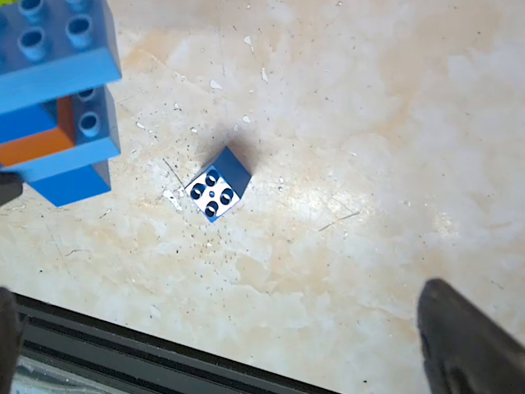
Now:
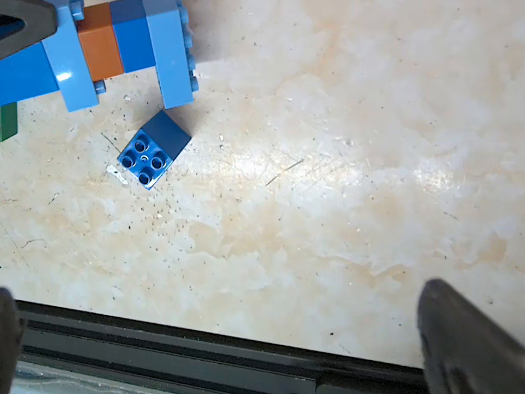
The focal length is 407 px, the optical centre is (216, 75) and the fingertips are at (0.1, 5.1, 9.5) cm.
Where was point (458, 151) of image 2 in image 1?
[511, 226]
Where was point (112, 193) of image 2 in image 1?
[165, 216]
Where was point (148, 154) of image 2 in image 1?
[217, 190]
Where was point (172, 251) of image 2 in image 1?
[216, 280]
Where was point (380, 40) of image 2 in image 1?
[449, 112]
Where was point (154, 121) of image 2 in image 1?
[221, 157]
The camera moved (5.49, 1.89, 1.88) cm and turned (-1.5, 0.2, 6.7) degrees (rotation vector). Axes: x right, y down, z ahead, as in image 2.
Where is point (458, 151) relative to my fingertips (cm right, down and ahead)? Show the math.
Same point in image 1: (511, 226)
Lens distortion: small
Corrected for the turn = (511, 226) rotated by (1.5, -0.2, -6.7) degrees = (521, 179)
Parallax in x = 521 - 458 = 63 px
Pixels from centre = 521 - 216 = 305 px
Depth = (focal length * move right - pixels from centre * move ahead) / parallax = (407 * 5.49 - 305 * 1.88) / 63 = (2234.43 - 573.4) / 63 = 1661.03 / 63 = 26.4 cm
Right of the camera ~ 15.8 cm
Down from the camera ~ 4.6 cm
From the fingertips = (right, down, depth) - fingertips = (15.8, 4.6, 26.4) - (0.1, 5.1, 9.5) = (15.7, -0.5, 16.9) cm
Between the fingers? no
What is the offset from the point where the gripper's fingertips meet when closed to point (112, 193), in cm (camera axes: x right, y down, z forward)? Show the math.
Same point in image 1: (165, 216)
Lens distortion: small
Corrected for the turn = (165, 216) rotated by (1.5, -0.2, -6.7) degrees = (180, 209)
Parallax in x = 180 - 112 = 68 px
Pixels from centre = 180 - 216 = -36 px
Depth = (focal length * move right - pixels from centre * move ahead) / parallax = (407 * 5.49 - (-36) * 1.88) / 68 = (2234.43 - (-67.68)) / 68 = 2302.11 / 68 = 33.9 cm
Right of the camera ~ -8.6 cm
Down from the camera ~ 9.1 cm
From the fingertips = (right, down, depth) - fingertips = (-8.6, 9.1, 33.9) - (0.1, 5.1, 9.5) = (-8.7, 4.0, 24.4) cm
Between the fingers? no
